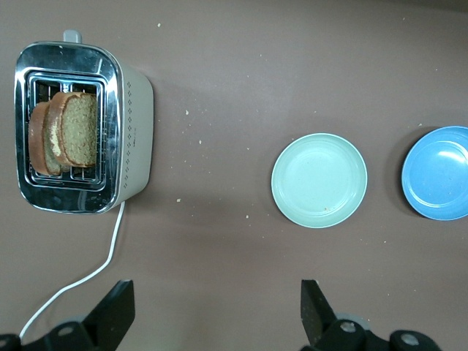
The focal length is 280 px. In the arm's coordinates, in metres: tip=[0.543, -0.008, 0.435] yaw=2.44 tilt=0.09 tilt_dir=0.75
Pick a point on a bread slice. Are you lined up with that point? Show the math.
Bread slice: at (74, 110)
Where the gripper would land: (233, 171)
Gap right in the image ≈ -0.211 m
Gap up in the image ≈ 0.120 m
Image right, in the arm's axes = (cos(yaw), sin(yaw)) = (cos(2.44), sin(2.44)) = (-0.764, 0.645)
Image up, in the arm's axes = (-sin(yaw), cos(yaw)) = (-0.645, -0.764)
Move = gap right × image right + gap up × image up = -0.211 × (-0.764, 0.645) + 0.120 × (-0.645, -0.764) = (0.084, -0.228) m
Goal = tip + move = (0.543, -0.008) + (0.084, -0.228) = (0.627, -0.236) m
Length of the move = √(0.084² + (-0.228)²) = 0.243 m
Lined up (within 0.02 m)? 0.243 ≥ 0.02, so no
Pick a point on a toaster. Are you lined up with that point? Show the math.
Toaster: at (66, 66)
Where the gripper would land: (233, 171)
Gap right in the image ≈ -0.226 m
Gap up in the image ≈ 0.181 m
Image right, in the arm's axes = (cos(yaw), sin(yaw)) = (cos(2.44), sin(2.44)) = (-0.764, 0.645)
Image up, in the arm's axes = (-sin(yaw), cos(yaw)) = (-0.645, -0.764)
Move = gap right × image right + gap up × image up = -0.226 × (-0.764, 0.645) + 0.181 × (-0.645, -0.764) = (0.056, -0.284) m
Goal = tip + move = (0.543, -0.008) + (0.056, -0.284) = (0.599, -0.292) m
Length of the move = √(0.056² + (-0.284)²) = 0.289 m
Lined up (within 0.02 m)? 0.289 ≥ 0.02, so no
